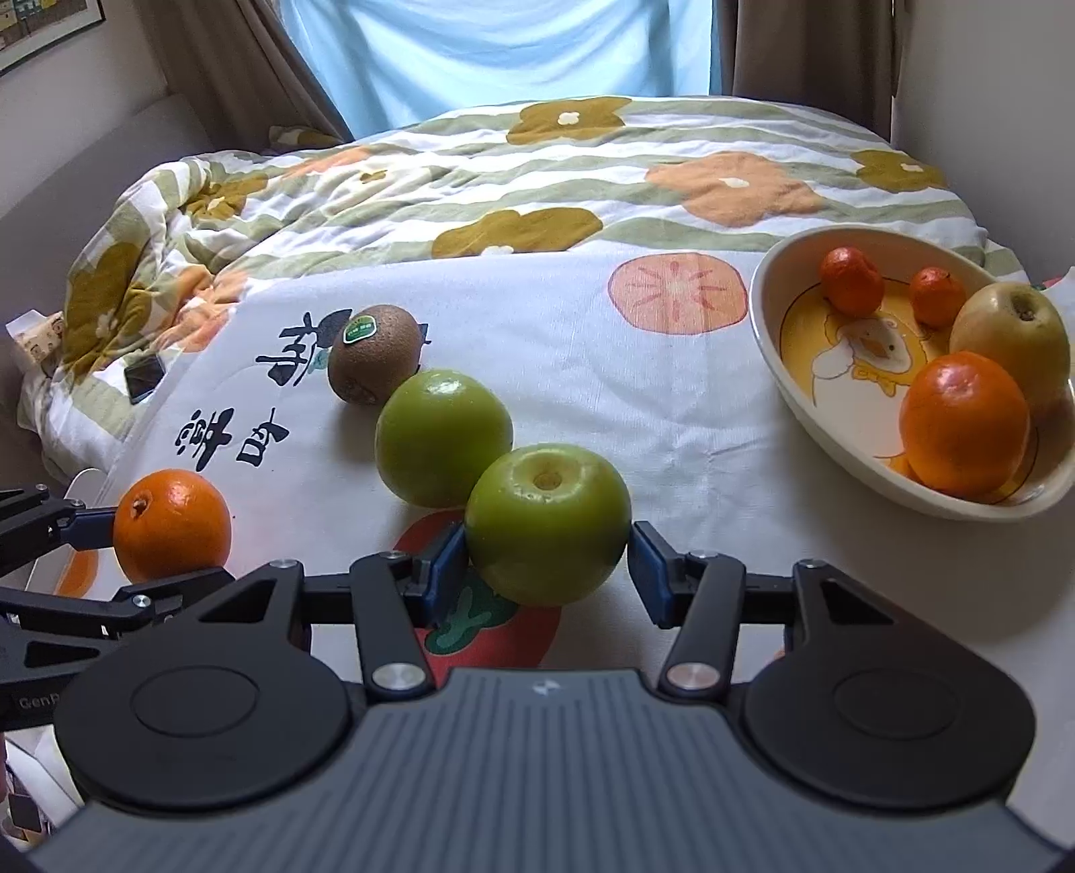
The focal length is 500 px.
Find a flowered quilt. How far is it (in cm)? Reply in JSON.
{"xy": [684, 174], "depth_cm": 74.3}
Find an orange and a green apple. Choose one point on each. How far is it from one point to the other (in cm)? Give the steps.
Orange: at (965, 414), depth ≈ 13.7 cm
Green apple: at (546, 522), depth ≈ 12.0 cm
Gap in the image plane ≈ 15.8 cm
Depth gap = 13.7 - 12.0 = 1.7 cm
Distance = sqrt(gap in the image plane^2 + depth gap^2) = sqrt(15.8^2 + 1.7^2) = 15.9 cm
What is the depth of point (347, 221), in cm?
83.9
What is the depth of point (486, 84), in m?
1.275
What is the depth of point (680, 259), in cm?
29.7
